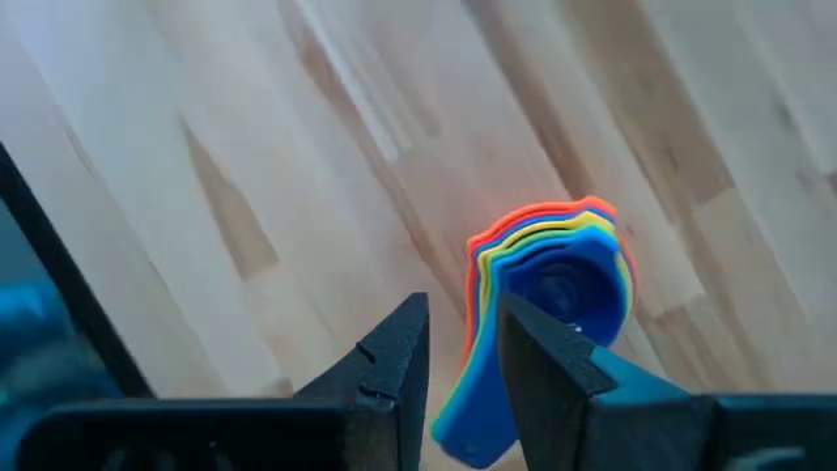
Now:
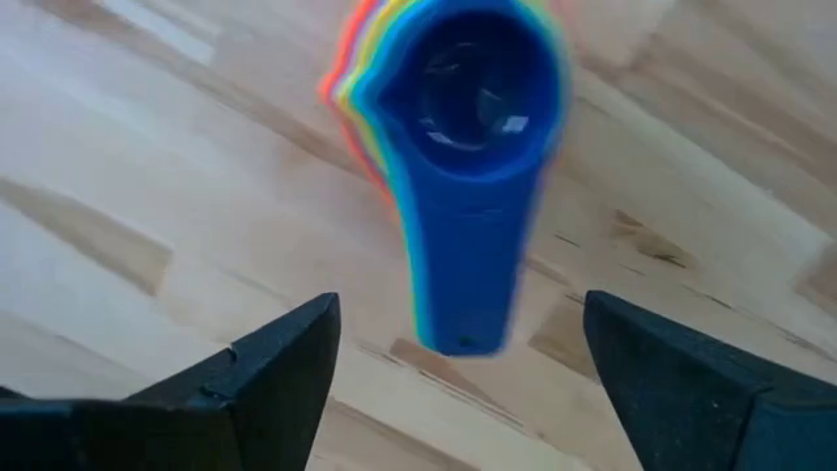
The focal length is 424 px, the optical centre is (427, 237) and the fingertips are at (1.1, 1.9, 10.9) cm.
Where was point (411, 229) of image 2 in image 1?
[475, 364]
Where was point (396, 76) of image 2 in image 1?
[524, 269]
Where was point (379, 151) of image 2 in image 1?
[486, 305]
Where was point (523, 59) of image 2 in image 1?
[602, 299]
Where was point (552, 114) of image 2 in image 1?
[608, 339]
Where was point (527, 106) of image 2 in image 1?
[588, 323]
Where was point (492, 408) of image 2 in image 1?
out of view
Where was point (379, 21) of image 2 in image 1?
[530, 230]
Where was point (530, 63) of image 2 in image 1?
[606, 303]
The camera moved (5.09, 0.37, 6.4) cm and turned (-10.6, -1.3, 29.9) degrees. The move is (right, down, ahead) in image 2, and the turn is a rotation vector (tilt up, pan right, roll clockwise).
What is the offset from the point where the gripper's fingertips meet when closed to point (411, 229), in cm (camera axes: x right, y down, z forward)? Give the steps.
Same point in image 1: (475, 364)
Lens distortion: small
Corrected for the turn = (475, 364) rotated by (10.6, 1.3, -29.9) degrees = (519, 244)
Parallax in x = 519 - 411 = 108 px
Pixels from centre = 519 - 427 = 92 px
Depth = (focal length × move right - pixels from centre × move ahead) / parallax = (424 × 5.09 - 92 × 6.4) / 108 = (2158.16 - 588.8) / 108 = 1569.36 / 108 = 14.5 cm
Right of the camera = (x - centre x) × depth / focal length = (411 - 427) × 14.5 / 424 = -0.5 cm
Down from the camera = (y - centre y) × depth / focal length = (229 - 237) × 14.5 / 424 = -0.3 cm
Offset = (right, down, depth) - fingertips = (-0.5, -0.3, 14.5) - (1.1, 1.9, 10.9) = (-1.6, -2.2, 3.6) cm
Between the fingers? no
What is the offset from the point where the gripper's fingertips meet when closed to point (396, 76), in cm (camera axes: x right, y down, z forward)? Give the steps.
Same point in image 1: (524, 269)
Lens distortion: small
Corrected for the turn = (524, 269) rotated by (10.6, 1.3, -29.9) degrees = (518, 137)
Parallax in x = 518 - 396 = 122 px
Pixels from centre = 518 - 427 = 91 px
Depth = (focal length × move right - pixels from centre × move ahead) / parallax = (424 × 5.09 - 91 × 6.4) / 122 = (2158.16 - 582.4) / 122 = 1575.76 / 122 = 12.9 cm
Right of the camera = (x - centre x) × depth / focal length = (396 - 427) × 12.9 / 424 = -0.9 cm
Down from the camera = (y - centre y) × depth / focal length = (76 - 237) × 12.9 / 424 = -4.9 cm
Offset = (right, down, depth) - fingertips = (-0.9, -4.9, 12.9) - (1.1, 1.9, 10.9) = (-2.0, -6.8, 2.0) cm
Between the fingers? no
